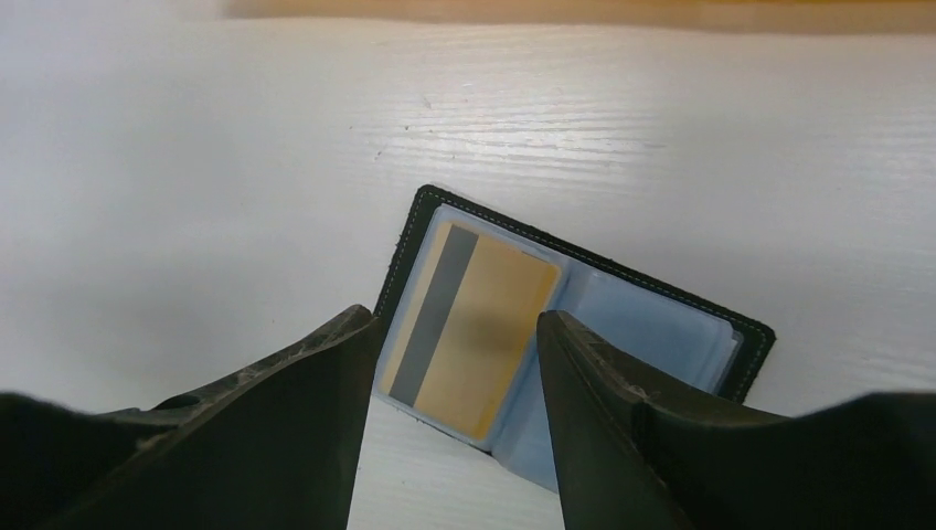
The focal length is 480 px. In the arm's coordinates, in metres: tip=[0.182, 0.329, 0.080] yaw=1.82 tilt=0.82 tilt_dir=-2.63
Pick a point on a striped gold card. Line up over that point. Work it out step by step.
Striped gold card: at (486, 284)
Where the gripper would land: (494, 294)
Error right in the picture ≈ -0.004 m
Error up in the picture ≈ 0.004 m
Picture right, in the arm's axes = (cos(yaw), sin(yaw)) = (cos(1.82), sin(1.82)) = (-0.247, 0.969)
Picture up, in the arm's axes = (-sin(yaw), cos(yaw)) = (-0.969, -0.247)
Move = error right * picture right + error up * picture up = -0.004 * (-0.247, 0.969) + 0.004 * (-0.969, -0.247) = (-0.003, -0.005) m
Goal = tip + move = (0.182, 0.329) + (-0.003, -0.005) = (0.179, 0.324) m
Distance to move = sqrt((-0.003)^2 + (-0.005)^2) = 0.006 m
Lined up already (within 0.02 m)? 0.006 < 0.02, so yes
